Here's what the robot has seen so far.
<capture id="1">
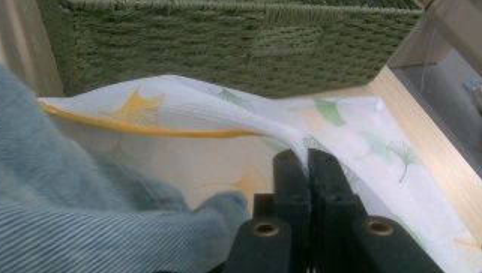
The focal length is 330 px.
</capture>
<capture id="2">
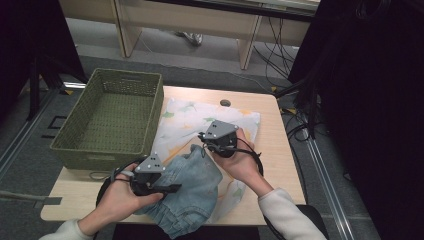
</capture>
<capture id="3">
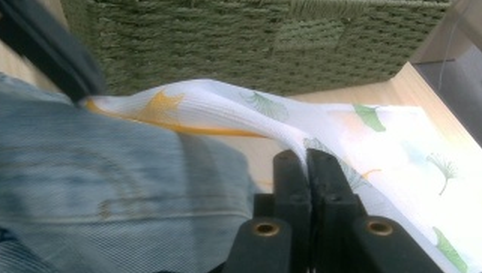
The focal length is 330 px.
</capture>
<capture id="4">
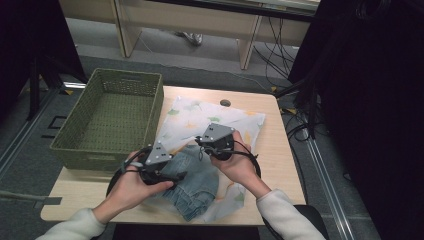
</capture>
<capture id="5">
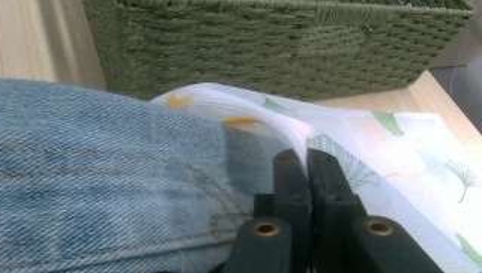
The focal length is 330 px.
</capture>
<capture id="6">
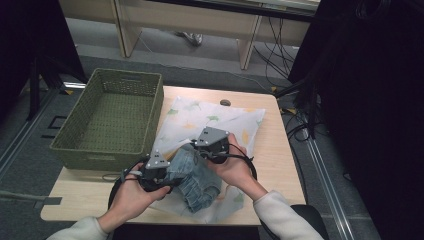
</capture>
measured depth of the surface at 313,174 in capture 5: 9.1 centimetres
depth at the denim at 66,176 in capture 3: 16.3 centimetres
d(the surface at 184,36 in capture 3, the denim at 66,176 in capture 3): 13.6 centimetres
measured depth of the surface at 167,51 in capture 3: 25.8 centimetres
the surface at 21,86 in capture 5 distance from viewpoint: 9.1 centimetres
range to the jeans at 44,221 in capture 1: 7.9 centimetres
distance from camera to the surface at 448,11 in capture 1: 152.5 centimetres
